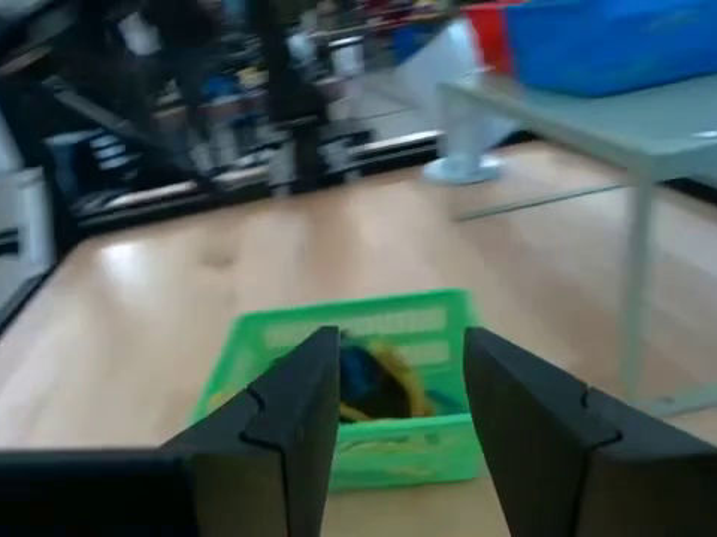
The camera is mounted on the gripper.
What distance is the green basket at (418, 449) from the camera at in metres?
0.231 metres
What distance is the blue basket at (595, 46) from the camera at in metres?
0.280 metres
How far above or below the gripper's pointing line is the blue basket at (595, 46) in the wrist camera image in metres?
up by 0.078 metres
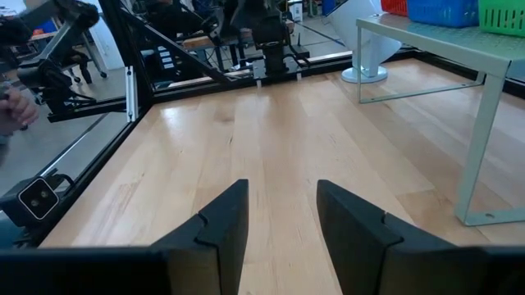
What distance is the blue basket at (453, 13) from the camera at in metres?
0.263 metres
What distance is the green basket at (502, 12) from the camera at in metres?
0.212 metres
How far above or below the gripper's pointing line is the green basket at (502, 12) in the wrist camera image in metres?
up by 0.082 metres
